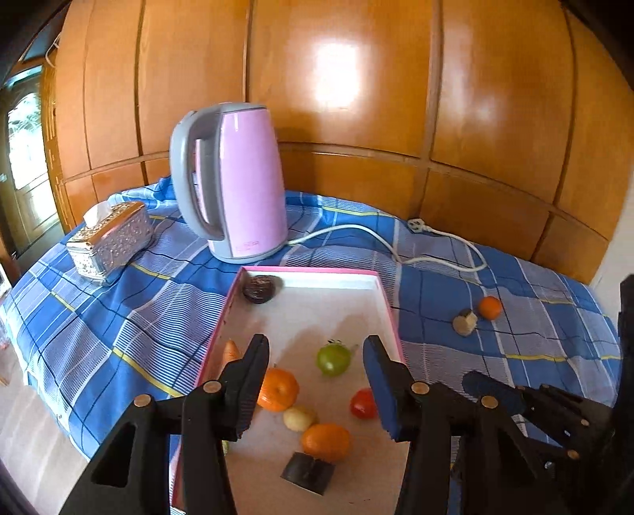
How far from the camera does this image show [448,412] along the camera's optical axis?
6.6 cm

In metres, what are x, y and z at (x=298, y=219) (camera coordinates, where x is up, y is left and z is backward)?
(0.120, 0.034, -0.508)

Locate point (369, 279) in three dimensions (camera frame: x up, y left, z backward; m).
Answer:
(-0.005, -0.074, -0.321)

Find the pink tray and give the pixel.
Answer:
(390, 313)

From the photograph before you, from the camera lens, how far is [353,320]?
0.958ft

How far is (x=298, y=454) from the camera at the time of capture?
0.142 m

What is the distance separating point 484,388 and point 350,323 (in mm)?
180

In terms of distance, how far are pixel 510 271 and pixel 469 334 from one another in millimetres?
257

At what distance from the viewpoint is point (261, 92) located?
40.5 cm

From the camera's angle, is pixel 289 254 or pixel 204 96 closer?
pixel 289 254

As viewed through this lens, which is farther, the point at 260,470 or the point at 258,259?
the point at 258,259

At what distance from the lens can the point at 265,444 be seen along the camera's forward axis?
17.1 centimetres

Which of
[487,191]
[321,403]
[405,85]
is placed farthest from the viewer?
[487,191]

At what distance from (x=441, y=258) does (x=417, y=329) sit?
7.57 inches

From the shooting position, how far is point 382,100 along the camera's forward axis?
1.230 ft

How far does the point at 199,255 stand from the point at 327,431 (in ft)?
1.170

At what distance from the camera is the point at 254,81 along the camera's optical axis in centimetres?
39.1

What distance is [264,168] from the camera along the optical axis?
0.318m
